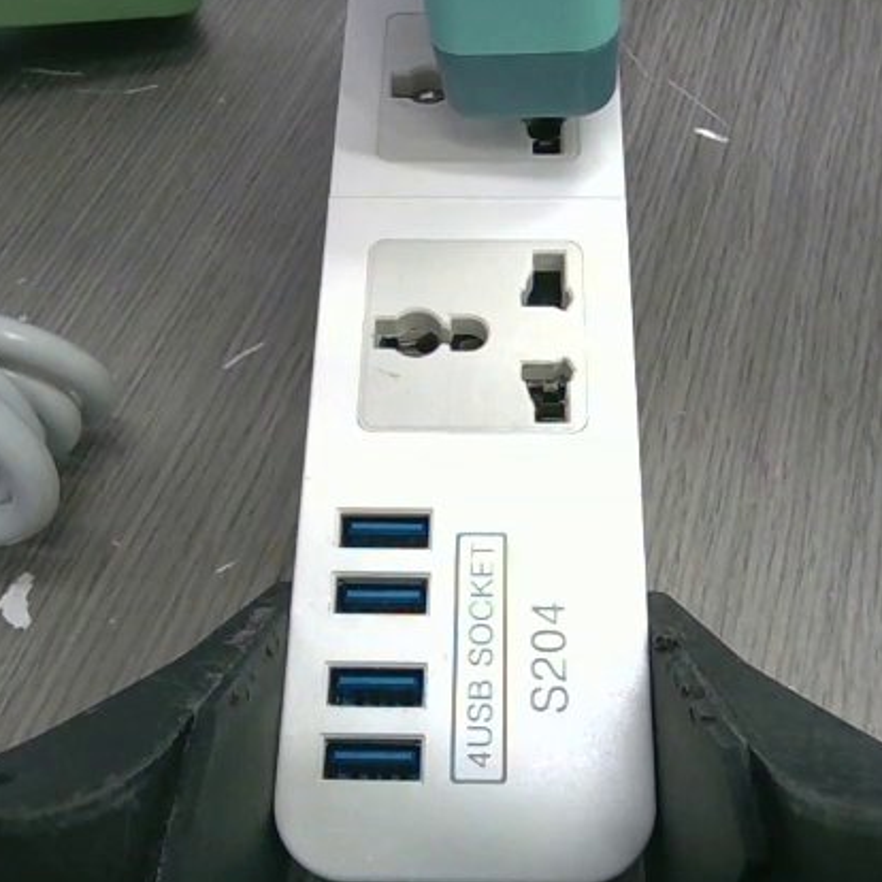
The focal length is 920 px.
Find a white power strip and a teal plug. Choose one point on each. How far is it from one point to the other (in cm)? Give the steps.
White power strip: pixel (465, 714), depth ≈ 11.9 cm
Teal plug: pixel (523, 37), depth ≈ 12.9 cm
Offset in the image plane ≈ 9.3 cm
Depth offset = 12.9 − 11.9 = 1.0 cm
Straight-line distance = √(offset in the image plane² + depth offset²) = √(9.3² + 1.0²) = 9.4 cm
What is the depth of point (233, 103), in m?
0.233
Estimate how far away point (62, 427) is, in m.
0.160
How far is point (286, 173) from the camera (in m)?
0.219
